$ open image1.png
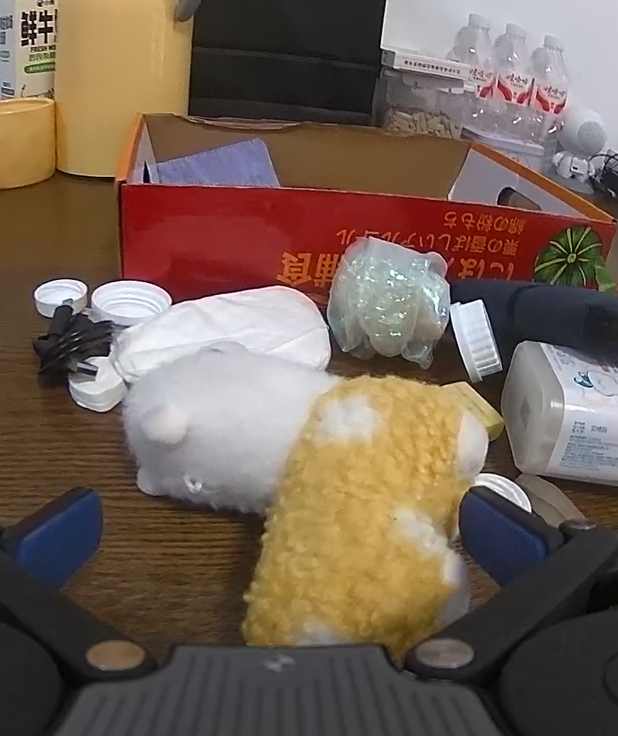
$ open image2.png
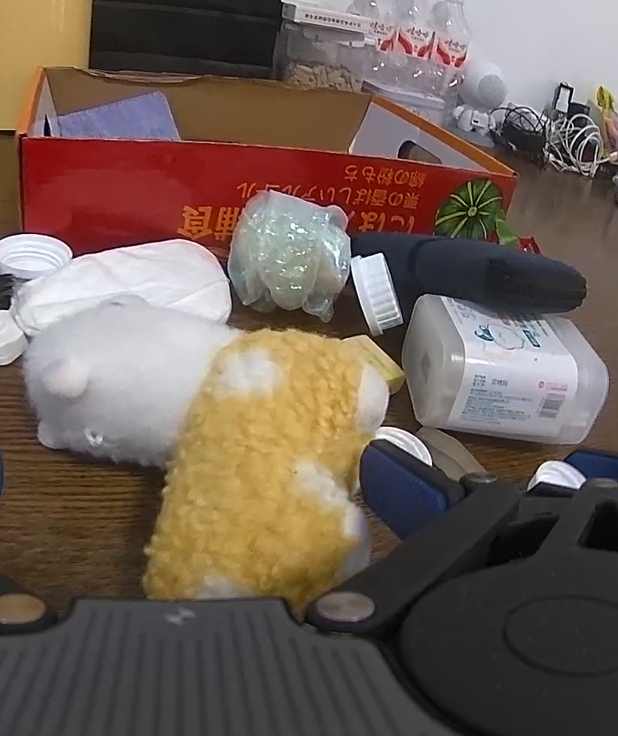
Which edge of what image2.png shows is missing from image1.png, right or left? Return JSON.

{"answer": "right"}

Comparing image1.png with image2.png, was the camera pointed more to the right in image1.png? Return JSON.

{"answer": "no"}

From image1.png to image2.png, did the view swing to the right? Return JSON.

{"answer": "yes"}

